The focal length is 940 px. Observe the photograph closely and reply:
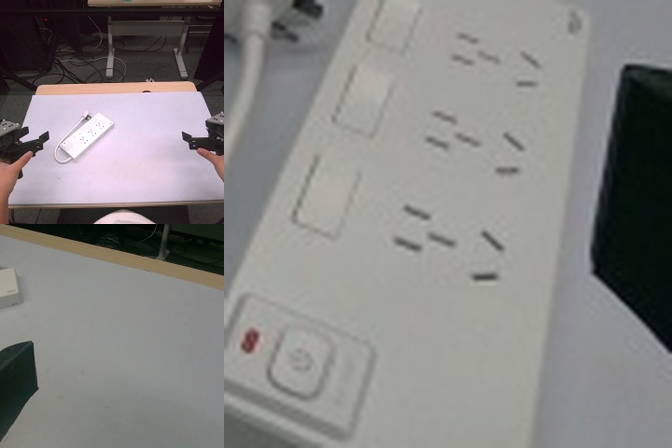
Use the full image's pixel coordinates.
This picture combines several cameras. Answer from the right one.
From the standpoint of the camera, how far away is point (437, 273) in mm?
280

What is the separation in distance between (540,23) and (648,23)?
0.081m

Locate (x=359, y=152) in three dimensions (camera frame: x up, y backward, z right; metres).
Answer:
(0.022, -0.296, -0.028)

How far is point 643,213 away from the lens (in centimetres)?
10.8

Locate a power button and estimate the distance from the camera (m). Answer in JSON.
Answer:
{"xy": [290, 359], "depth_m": 0.243}

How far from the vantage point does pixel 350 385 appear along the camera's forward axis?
0.809 feet

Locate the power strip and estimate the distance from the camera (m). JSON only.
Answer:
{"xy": [398, 222], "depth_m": 0.285}

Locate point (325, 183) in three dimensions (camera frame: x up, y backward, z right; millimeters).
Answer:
(12, -284, -37)

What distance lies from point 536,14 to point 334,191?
12.9cm

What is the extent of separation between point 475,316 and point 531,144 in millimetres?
75

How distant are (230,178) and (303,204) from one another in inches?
1.64

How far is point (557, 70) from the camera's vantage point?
1.158ft

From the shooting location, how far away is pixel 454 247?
0.287 meters

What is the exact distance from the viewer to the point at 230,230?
0.962 feet

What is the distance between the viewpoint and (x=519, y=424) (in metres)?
0.261

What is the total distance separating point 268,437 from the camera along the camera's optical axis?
9.33 inches
